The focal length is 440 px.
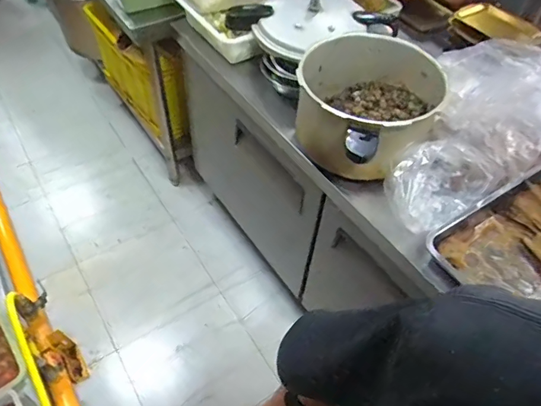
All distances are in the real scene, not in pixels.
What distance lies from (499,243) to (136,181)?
4.689 feet

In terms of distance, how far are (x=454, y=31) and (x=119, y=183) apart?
1361 millimetres

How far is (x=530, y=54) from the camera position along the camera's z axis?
0.811 m

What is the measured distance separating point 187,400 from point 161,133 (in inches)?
36.80

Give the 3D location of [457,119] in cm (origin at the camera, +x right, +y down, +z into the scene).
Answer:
(36.1, -16.1, 84.3)

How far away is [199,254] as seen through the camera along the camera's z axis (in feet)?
5.189

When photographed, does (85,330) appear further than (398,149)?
Yes

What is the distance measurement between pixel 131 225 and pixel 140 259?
21.1 cm

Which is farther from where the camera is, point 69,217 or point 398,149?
point 69,217

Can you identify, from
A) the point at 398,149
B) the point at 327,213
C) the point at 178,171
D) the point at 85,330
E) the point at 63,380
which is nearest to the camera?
the point at 398,149

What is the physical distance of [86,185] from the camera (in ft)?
5.958

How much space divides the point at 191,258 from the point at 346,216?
0.815 meters

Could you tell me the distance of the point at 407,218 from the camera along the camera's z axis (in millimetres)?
800

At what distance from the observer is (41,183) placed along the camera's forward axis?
179.7cm

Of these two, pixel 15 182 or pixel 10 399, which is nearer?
pixel 10 399

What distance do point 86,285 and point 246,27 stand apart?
1009mm

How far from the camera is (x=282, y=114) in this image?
0.984 meters

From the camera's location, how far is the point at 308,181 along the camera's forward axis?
3.148ft

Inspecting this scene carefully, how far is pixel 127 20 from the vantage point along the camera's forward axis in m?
1.217

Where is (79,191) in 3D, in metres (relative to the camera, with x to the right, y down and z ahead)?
(-0.788, -0.048, 1.801)

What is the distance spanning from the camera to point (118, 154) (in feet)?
6.179

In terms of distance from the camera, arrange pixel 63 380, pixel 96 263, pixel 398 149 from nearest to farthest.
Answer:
pixel 398 149 < pixel 63 380 < pixel 96 263

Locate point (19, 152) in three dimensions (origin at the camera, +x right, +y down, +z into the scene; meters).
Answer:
(-1.035, -0.207, 1.800)
